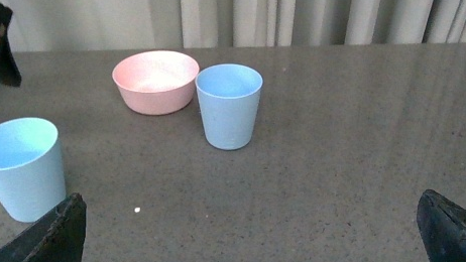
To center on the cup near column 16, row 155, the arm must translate left.
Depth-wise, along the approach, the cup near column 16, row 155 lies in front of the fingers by 0.250 m.
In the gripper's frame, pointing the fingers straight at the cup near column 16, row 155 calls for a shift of 0.211 m left and 0.169 m down.
